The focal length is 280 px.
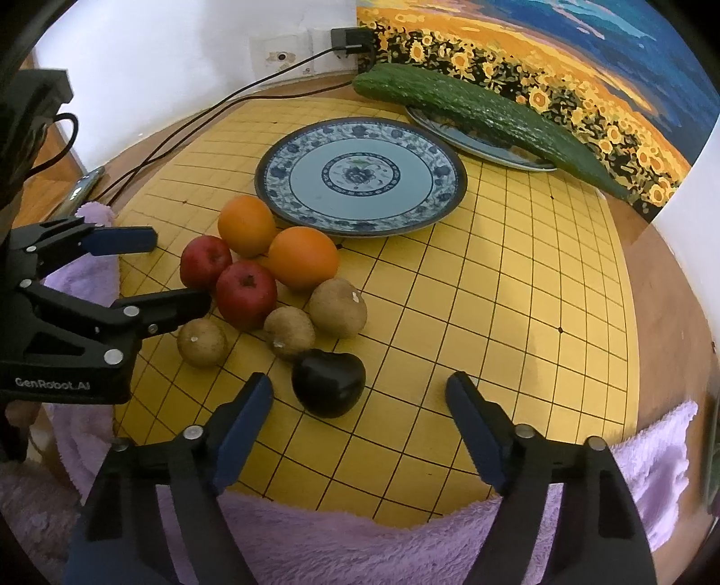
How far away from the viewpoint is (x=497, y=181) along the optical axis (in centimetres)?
19.4

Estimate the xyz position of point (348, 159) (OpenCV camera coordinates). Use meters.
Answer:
(-0.009, -0.110, 0.193)

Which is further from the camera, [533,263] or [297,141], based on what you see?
[297,141]

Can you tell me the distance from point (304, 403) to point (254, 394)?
0.070 feet

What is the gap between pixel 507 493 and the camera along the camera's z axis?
4.8 cm

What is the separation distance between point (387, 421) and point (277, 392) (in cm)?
5.1

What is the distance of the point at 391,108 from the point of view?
0.26 meters

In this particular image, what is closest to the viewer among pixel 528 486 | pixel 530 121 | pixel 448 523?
pixel 528 486

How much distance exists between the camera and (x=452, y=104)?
0.18 meters

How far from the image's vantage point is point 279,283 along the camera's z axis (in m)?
0.14

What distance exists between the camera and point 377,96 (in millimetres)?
209

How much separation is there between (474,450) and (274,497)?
8.6cm

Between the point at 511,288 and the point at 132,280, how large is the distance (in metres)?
0.25

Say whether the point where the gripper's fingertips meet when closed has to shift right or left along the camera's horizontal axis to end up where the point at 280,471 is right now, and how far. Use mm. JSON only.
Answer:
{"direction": "left", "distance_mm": 36}

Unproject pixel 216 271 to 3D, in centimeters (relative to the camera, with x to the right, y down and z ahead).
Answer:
(-7.1, -1.5, 12.3)

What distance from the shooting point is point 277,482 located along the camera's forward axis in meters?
0.10

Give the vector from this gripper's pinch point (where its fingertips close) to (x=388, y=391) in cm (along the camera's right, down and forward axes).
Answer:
(1.1, 0.4, -0.9)

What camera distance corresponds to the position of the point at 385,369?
0.12 metres

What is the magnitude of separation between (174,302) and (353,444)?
0.10 meters

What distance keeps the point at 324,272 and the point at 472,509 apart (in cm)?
12.2

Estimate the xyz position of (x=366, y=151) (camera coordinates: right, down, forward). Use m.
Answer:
(0.005, -0.121, 0.199)

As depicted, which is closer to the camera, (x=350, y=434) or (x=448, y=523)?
(x=448, y=523)

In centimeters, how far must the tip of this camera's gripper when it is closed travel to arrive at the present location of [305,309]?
4.5

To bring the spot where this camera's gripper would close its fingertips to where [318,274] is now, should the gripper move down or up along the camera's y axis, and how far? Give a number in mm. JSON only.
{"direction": "up", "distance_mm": 49}

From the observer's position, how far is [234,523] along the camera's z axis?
0.247 feet

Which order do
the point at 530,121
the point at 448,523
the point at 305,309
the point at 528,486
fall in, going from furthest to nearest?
the point at 530,121, the point at 305,309, the point at 448,523, the point at 528,486

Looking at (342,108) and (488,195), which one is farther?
(342,108)
